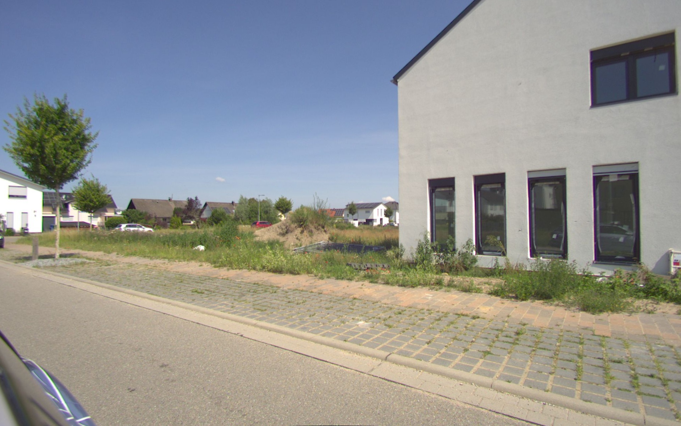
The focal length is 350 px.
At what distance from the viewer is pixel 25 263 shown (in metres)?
12.8

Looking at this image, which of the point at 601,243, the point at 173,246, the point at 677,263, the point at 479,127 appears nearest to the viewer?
the point at 677,263

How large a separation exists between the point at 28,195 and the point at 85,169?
4120cm

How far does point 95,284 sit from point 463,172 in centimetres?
985

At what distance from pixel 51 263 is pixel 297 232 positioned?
30.4ft

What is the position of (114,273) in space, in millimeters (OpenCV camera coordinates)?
(-5940, 1626, 9535)

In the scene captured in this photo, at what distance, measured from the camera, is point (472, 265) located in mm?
9972

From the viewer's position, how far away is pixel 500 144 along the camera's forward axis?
9.80 m

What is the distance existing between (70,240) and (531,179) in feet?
95.2

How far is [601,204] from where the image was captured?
8606 mm

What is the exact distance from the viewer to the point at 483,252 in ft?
33.7

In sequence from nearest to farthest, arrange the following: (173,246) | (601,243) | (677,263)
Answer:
(677,263), (601,243), (173,246)

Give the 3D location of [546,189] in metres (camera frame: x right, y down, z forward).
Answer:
(5.57, -0.57, 9.33)

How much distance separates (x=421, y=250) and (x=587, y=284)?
16.3 feet

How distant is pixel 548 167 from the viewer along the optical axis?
9120mm

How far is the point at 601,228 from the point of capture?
8.60 metres

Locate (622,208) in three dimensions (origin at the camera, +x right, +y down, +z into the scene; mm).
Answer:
(9464, -98, 11667)

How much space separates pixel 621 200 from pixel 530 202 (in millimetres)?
4855

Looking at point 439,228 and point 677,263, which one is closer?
point 677,263

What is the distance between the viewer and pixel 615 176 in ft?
27.6

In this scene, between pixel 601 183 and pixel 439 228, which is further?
pixel 439 228

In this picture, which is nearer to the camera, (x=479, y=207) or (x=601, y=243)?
(x=601, y=243)

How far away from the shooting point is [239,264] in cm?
1034
